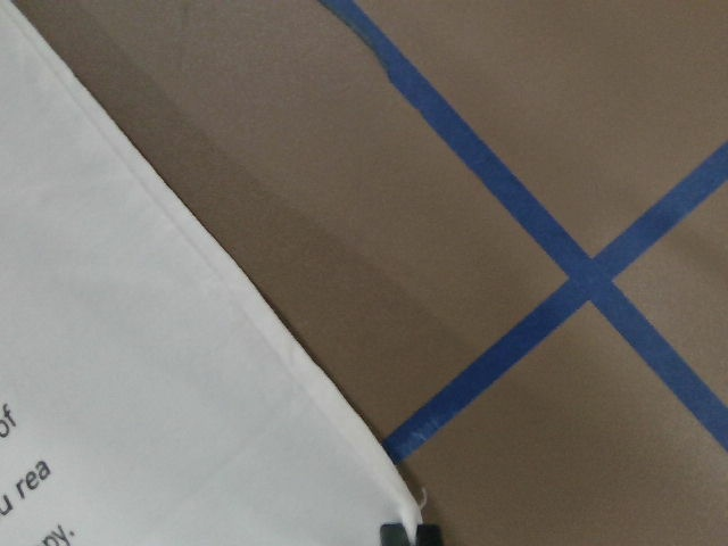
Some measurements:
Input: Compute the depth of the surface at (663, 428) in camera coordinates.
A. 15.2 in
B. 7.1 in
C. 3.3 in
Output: B.
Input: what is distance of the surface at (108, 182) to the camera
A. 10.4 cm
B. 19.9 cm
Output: B.
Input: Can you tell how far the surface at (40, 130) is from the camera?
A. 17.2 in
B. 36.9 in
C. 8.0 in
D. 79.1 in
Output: C.
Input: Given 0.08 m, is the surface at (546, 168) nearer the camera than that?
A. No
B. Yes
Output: A.
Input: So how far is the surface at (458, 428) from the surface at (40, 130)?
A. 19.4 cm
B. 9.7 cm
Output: A.
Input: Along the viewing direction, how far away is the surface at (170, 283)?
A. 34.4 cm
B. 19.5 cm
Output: B.
